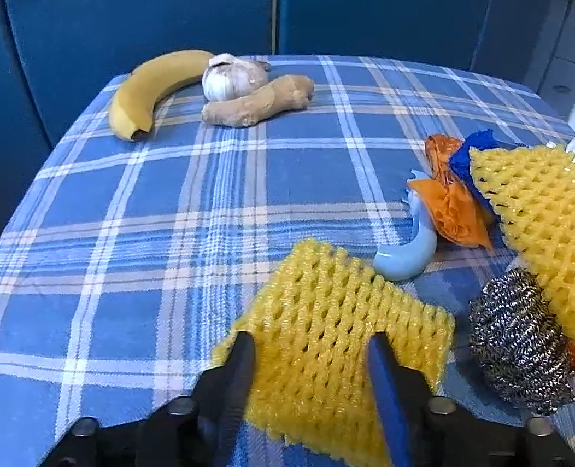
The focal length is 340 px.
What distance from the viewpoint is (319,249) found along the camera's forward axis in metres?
0.139

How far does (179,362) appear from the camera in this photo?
12.8 centimetres

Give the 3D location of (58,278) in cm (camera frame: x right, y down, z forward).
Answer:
(-12.8, 2.2, 15.4)

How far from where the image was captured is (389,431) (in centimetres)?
7.5

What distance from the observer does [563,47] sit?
65.3 centimetres

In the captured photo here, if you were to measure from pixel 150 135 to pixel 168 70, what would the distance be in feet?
0.255

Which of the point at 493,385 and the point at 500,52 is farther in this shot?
the point at 500,52

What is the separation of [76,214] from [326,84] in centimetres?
23.2

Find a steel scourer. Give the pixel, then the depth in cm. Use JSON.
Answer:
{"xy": [520, 346], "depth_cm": 9.6}

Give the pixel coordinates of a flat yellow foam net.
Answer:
(334, 335)

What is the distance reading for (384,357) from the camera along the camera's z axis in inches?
3.79

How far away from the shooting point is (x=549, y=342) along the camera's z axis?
3.57 inches

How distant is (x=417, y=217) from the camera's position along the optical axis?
6.47 inches

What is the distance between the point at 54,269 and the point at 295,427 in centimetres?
15.4

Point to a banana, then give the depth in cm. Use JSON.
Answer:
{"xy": [153, 92], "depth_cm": 25.6}

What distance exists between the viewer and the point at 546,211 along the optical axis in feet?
0.324

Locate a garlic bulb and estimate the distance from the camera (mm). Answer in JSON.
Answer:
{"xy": [235, 75], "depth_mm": 246}

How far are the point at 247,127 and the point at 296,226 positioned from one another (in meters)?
0.104

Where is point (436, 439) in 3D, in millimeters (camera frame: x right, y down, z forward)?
(34, 48, 63)

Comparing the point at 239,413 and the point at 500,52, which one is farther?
the point at 500,52
